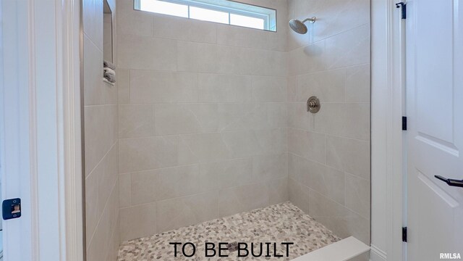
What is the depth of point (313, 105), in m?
1.994
